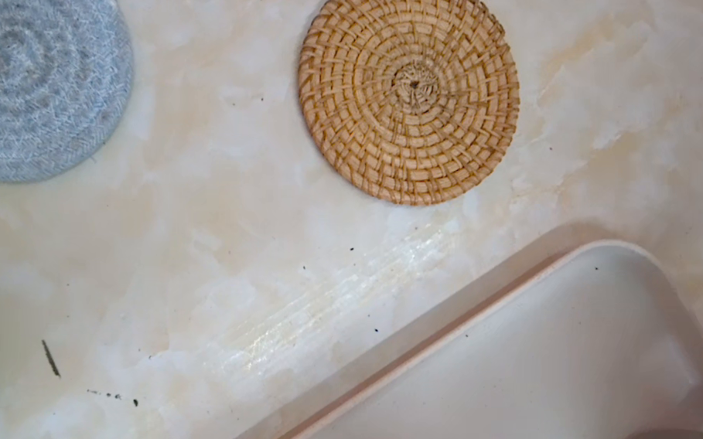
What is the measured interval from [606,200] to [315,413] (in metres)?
0.174

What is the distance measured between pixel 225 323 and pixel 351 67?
12.7 centimetres

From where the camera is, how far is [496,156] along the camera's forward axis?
0.880ft

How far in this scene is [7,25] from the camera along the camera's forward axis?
218 mm

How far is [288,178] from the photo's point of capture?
24.4cm

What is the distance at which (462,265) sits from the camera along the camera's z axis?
258 millimetres

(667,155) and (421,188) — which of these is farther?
(667,155)

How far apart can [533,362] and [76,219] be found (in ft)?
0.711

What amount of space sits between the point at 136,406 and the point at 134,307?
0.040 meters

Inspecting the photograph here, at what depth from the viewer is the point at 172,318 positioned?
0.707 feet

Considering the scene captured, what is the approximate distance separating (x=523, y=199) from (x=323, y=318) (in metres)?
0.113

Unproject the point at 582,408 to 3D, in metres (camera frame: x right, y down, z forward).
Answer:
(0.104, 0.083, 0.255)

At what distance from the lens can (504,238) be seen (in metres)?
0.266

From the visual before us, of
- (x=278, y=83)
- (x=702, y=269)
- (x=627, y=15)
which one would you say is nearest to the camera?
(x=278, y=83)

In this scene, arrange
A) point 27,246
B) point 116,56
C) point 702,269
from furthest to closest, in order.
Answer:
point 702,269 → point 116,56 → point 27,246

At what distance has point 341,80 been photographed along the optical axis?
25.6 centimetres

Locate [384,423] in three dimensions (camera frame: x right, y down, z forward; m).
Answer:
(0.014, 0.085, 0.228)

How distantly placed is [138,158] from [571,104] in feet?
0.701

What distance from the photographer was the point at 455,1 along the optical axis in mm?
281

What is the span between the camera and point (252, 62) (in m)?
0.252

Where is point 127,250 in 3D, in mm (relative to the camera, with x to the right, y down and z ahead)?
(-99, 12, 217)

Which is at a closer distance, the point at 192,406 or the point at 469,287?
the point at 192,406

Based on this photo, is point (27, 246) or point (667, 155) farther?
point (667, 155)
